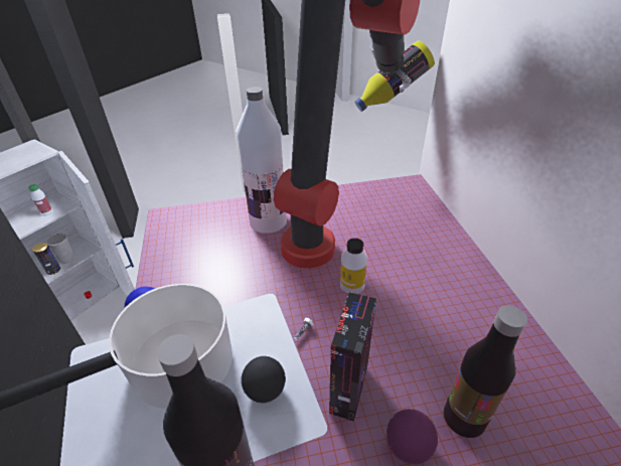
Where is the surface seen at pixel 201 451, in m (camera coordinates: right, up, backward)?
(-0.103, -0.206, -0.384)

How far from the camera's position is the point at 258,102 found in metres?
0.763

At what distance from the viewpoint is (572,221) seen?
615 mm

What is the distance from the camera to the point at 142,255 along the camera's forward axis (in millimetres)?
877

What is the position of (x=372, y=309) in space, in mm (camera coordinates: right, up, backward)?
(81, -100, -534)

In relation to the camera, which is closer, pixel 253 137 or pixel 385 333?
pixel 385 333

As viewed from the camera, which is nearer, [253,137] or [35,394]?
[35,394]

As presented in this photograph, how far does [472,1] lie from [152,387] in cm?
86.9

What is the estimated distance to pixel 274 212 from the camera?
0.896 metres

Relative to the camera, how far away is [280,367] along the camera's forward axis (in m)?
0.603

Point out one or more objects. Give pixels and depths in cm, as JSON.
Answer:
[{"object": "ball", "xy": [412, 436], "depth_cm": 51.4}, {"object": "bottle", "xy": [392, 82], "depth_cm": 91.9}]

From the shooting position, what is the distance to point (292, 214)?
79.1cm

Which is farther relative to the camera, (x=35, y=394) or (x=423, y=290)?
(x=423, y=290)

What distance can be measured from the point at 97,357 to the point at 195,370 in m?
0.301

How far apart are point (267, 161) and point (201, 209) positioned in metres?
0.273

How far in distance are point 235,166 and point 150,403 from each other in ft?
7.427

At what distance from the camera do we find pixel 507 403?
0.612m

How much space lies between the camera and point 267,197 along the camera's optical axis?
0.866 meters
